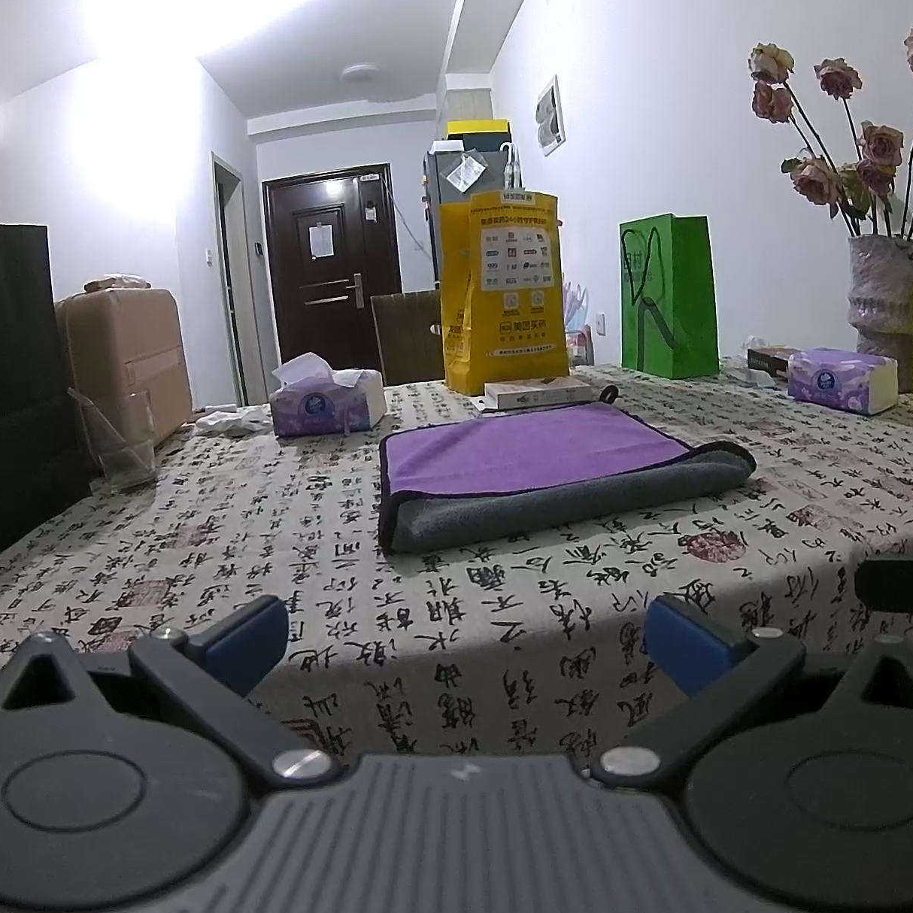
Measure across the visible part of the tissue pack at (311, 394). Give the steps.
Real span ≈ 15.0 cm
Edges: (271, 397), (383, 390)
Apparent span = √((383 − 271)² + (397 − 390)²) = 112 px
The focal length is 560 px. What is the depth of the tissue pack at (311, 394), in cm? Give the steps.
Distance from the camera = focal length × real span / apparent span = 560 × 15.0 / 112 = 75.0 cm
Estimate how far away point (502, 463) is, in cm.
51.3
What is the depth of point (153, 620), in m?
0.297
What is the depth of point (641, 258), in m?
0.890
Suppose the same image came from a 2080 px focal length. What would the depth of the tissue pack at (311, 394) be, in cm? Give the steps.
Distance from the camera = focal length × real span / apparent span = 2080 × 15.0 / 112 = 278.6 cm
